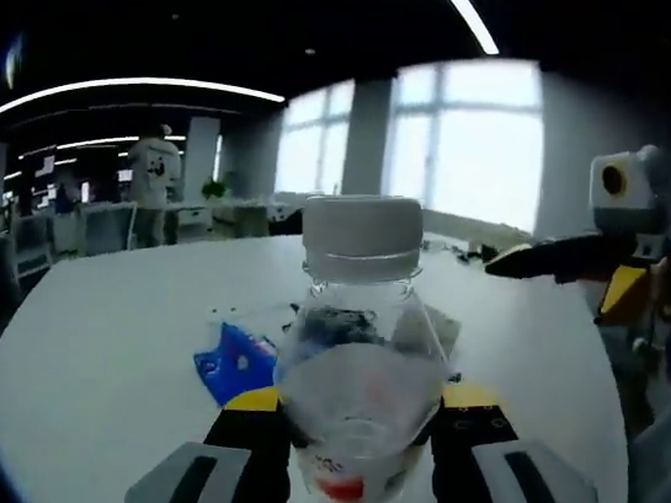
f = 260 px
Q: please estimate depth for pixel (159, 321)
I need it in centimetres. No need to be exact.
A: 32 centimetres.
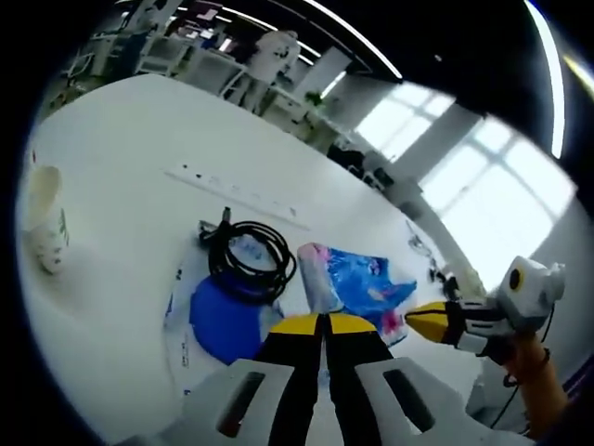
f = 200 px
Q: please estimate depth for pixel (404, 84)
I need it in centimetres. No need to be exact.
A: 305 centimetres.
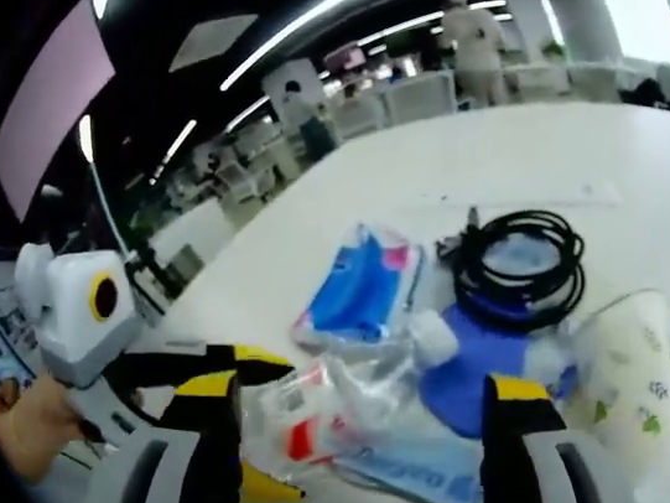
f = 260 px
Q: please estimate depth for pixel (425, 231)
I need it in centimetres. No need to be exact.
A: 28 centimetres.
